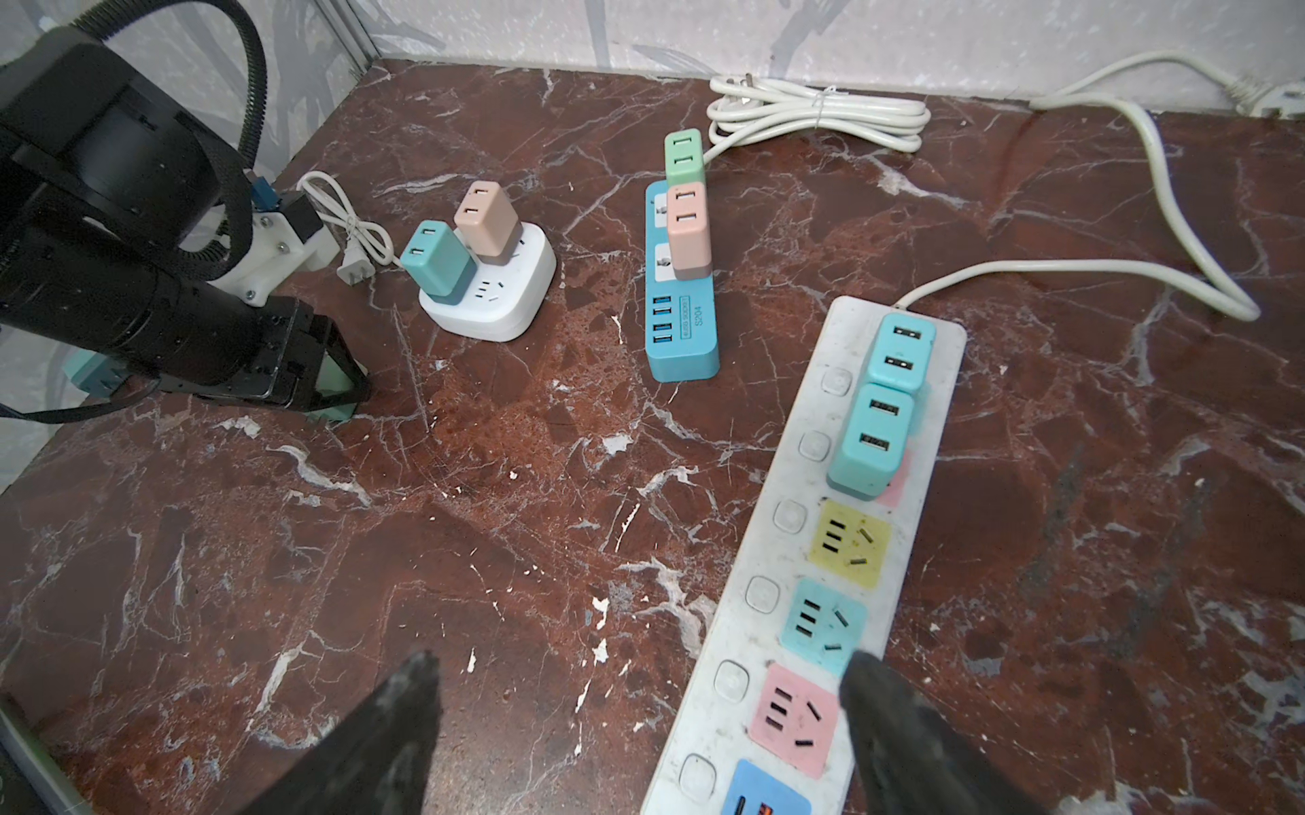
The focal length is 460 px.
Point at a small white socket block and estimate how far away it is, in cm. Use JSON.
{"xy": [491, 315], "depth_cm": 36.1}
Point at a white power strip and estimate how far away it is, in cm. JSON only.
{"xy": [709, 742], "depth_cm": 22.0}
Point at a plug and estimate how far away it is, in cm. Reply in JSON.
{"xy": [686, 199], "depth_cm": 30.1}
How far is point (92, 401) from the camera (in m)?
0.457
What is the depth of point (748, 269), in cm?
36.4
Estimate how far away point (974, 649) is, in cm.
23.9
